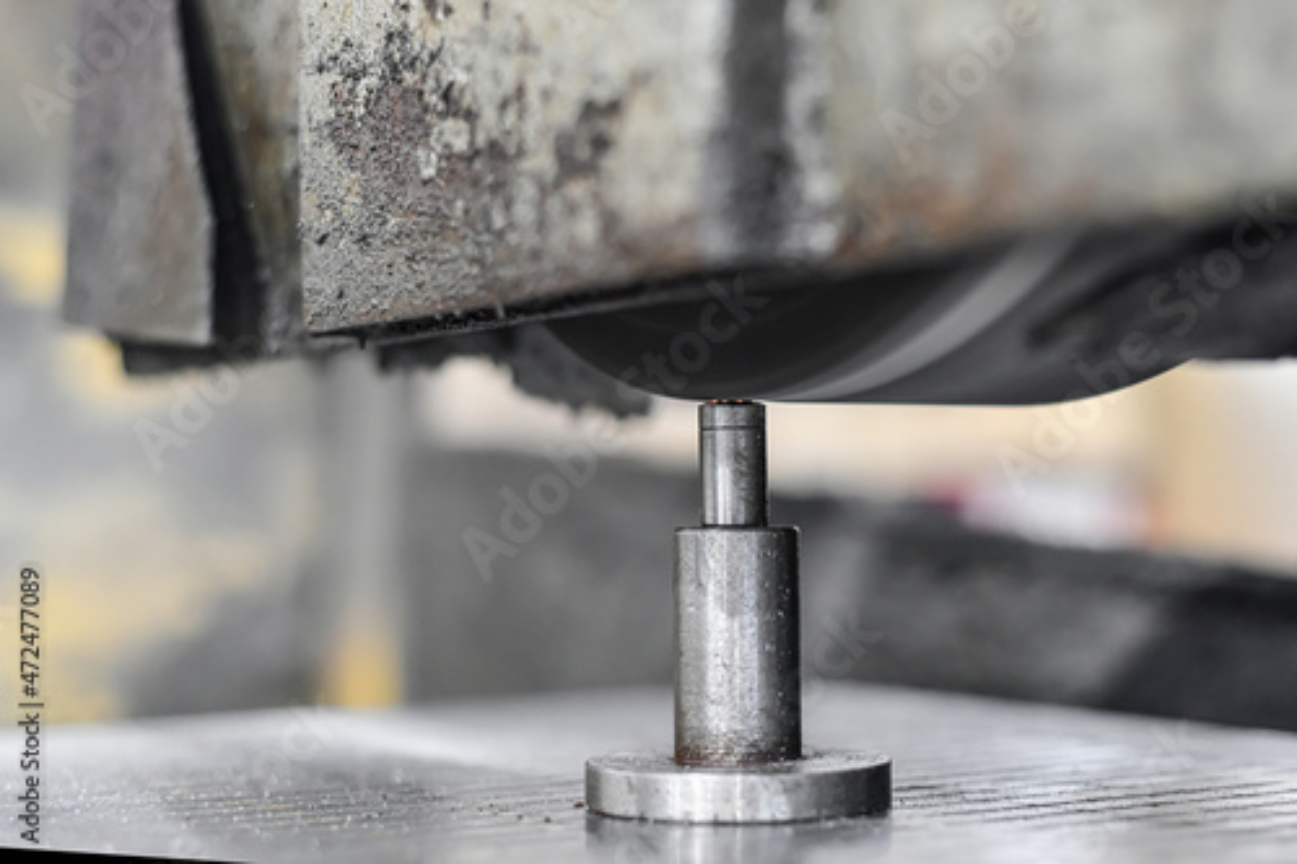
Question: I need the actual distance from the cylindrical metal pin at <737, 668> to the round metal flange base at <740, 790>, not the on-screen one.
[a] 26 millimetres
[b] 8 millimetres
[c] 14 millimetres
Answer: [a]

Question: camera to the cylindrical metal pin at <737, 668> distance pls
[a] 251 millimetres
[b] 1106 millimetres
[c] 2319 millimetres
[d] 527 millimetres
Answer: [d]

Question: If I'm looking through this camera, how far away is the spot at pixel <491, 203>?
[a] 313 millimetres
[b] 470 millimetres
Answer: [b]

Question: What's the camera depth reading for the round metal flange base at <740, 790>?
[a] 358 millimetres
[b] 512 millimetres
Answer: [b]

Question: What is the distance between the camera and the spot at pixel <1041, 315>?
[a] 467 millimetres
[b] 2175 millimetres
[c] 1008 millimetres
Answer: [a]

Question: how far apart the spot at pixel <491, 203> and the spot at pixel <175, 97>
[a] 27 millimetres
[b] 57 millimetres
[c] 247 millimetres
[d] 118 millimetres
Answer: [d]

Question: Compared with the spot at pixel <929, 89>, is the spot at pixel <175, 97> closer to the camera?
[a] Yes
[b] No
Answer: [b]

